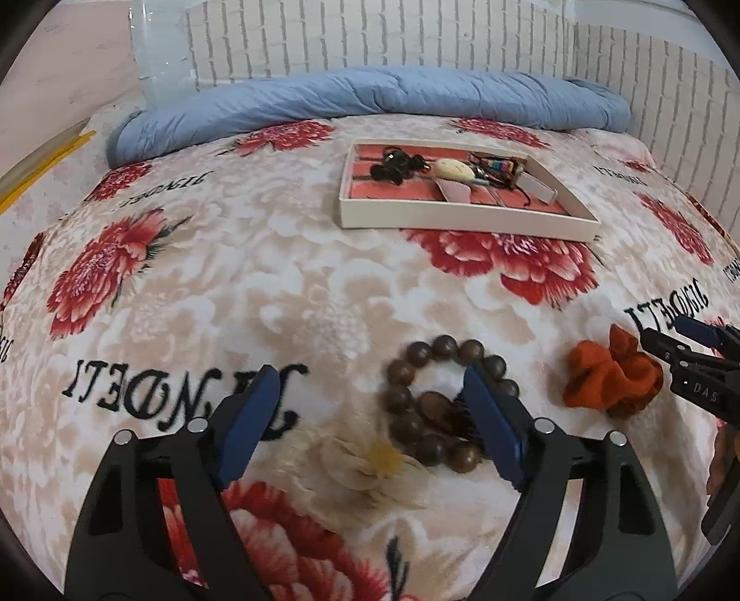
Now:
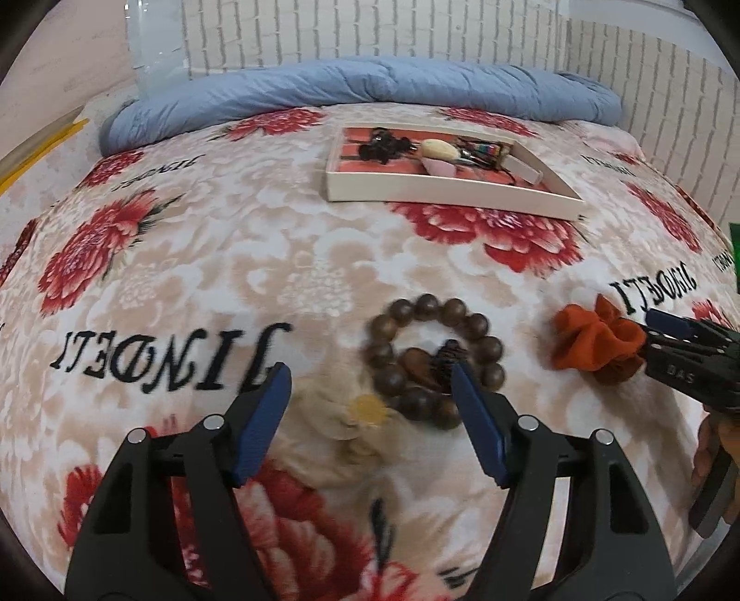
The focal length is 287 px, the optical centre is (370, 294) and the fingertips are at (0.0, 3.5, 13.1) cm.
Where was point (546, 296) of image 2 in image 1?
[562, 329]
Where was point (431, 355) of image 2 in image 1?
[448, 400]
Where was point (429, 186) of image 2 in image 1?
[445, 212]
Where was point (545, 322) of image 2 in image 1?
[559, 359]
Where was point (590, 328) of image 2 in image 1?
[601, 368]
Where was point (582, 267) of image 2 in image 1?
[597, 294]
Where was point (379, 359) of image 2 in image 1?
[397, 406]
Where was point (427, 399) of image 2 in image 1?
[443, 445]
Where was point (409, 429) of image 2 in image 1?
[425, 474]
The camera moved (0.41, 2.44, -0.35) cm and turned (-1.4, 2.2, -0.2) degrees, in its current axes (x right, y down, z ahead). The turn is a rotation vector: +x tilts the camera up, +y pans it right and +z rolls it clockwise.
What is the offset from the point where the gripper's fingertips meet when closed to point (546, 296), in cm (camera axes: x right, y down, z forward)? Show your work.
Same point in image 1: (562, 329)
Lens distortion: too large to triangulate
Estimated depth ≈ 21.7 cm
Right of the camera ≈ 15.5 cm
Down from the camera ≈ 0.1 cm
Offset = (right, down, depth) − fingertips = (15.5, 0.1, 21.7) − (0.0, 3.5, 13.1) = (15.5, -3.4, 8.6) cm
Between the fingers? no
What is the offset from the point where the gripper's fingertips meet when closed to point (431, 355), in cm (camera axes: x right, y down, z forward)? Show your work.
Same point in image 1: (448, 400)
Lens distortion: too large to triangulate
Estimated depth ≈ 17.9 cm
Right of the camera ≈ 4.0 cm
Down from the camera ≈ 3.9 cm
Offset = (right, down, depth) − fingertips = (4.0, 3.9, 17.9) − (0.0, 3.5, 13.1) = (4.0, 0.4, 4.8) cm
Between the fingers? no
